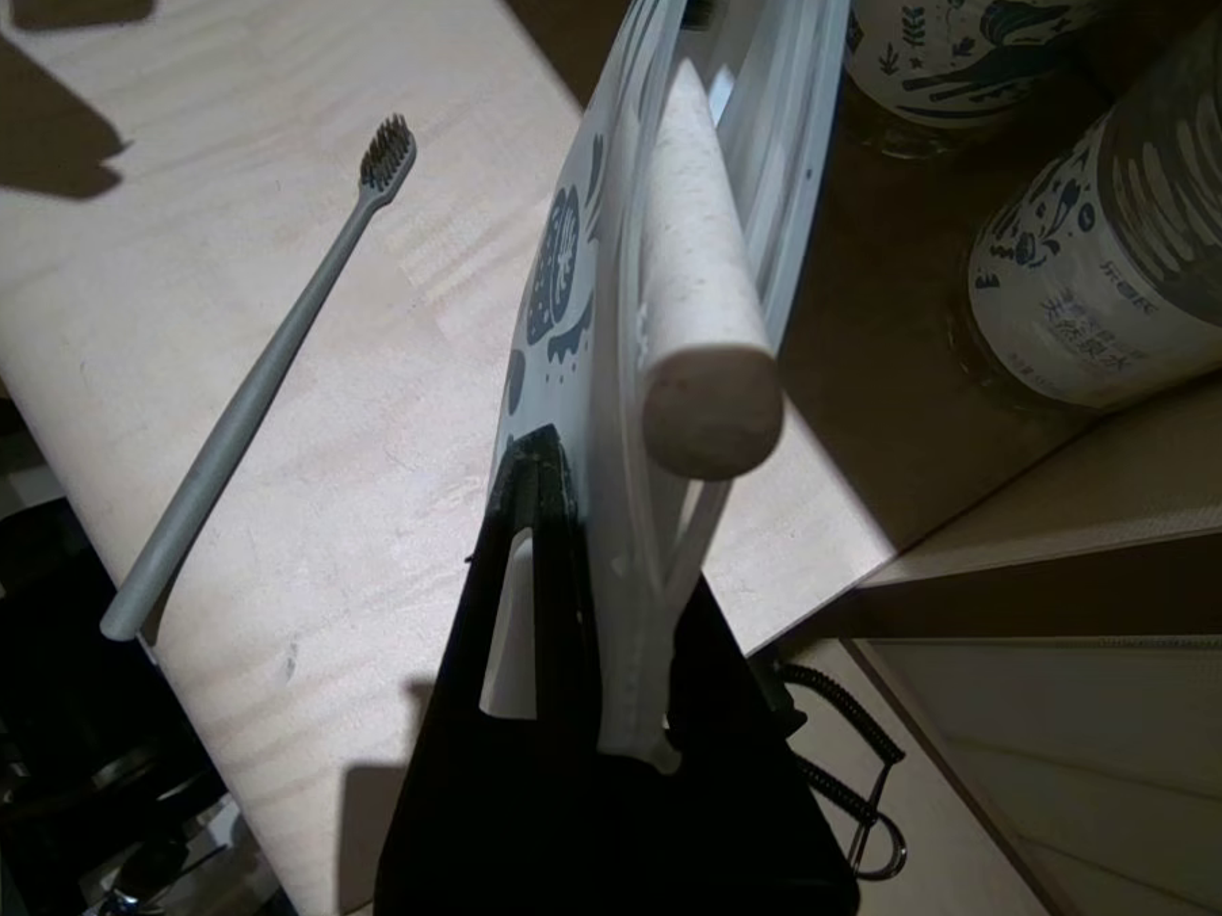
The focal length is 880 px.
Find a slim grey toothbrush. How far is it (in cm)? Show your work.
Position in the image: (386, 163)
Edges: (117, 639), (407, 126)
Span in the image = √((407 - 117)² + (639 - 126)²) = 589 px
Actual span ≈ 17.9 cm
Depth = focal length · actual span / span in the image = 880 · 17.9 / 589 = 26.7 cm
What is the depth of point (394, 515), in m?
0.266
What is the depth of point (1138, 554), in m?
0.149
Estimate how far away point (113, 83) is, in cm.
29.1
